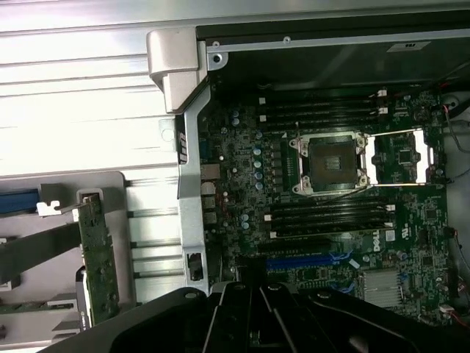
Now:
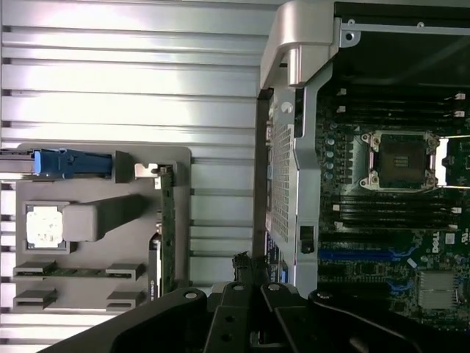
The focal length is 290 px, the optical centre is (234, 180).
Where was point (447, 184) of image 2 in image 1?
[378, 183]
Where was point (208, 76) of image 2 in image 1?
[132, 98]
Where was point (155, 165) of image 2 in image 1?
[57, 202]
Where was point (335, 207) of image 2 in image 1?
[266, 218]
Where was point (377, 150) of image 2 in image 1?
[306, 155]
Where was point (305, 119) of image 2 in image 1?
[187, 145]
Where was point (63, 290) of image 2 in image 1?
[11, 325]
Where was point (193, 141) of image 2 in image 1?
[126, 164]
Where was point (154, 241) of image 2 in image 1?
[82, 272]
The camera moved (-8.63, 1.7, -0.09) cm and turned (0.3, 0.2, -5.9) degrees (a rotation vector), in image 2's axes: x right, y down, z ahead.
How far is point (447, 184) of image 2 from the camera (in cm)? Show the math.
Same point in image 1: (378, 183)
Lens distortion: small
With the camera's turn undone = (378, 183) rotated by (-0.3, -0.2, 5.9) degrees = (376, 199)
Disparity in x = 376 - 447 = -71 px
Pixels from centre = 376 - 234 = 142 px
Depth = (focal length * move right - pixels from centre * move ahead) / disparity = (290 * (-8.63) - 142 * (-0.09)) / (-71) = (-2502.7 - (-12.78)) / (-71) = -2489.92 / (-71) = 35.1 cm
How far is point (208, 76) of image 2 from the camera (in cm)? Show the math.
Same point in image 1: (132, 98)
Lens distortion: small
With the camera's turn undone = (132, 98) rotated by (-0.3, -0.2, 5.9) degrees = (140, 89)
Disparity in x = 140 - 208 = -68 px
Pixels from centre = 140 - 234 = -94 px
Depth = (focal length * move right - pixels from centre * move ahead) / disparity = (290 * (-8.63) - (-94) * (-0.09)) / (-68) = (-2502.7 - 8.46) / (-68) = -2511.16 / (-68) = 36.9 cm
